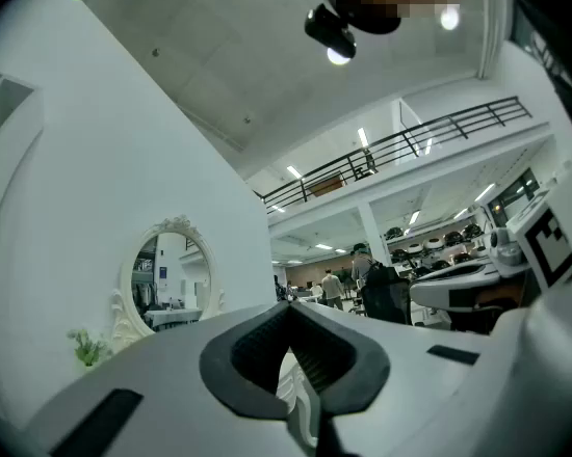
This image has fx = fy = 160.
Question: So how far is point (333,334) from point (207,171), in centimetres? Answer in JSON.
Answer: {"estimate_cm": 131.2}

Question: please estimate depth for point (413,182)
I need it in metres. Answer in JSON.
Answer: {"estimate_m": 2.259}

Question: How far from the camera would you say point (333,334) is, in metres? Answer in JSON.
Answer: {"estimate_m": 0.066}

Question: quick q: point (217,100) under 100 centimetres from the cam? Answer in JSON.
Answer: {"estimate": false}

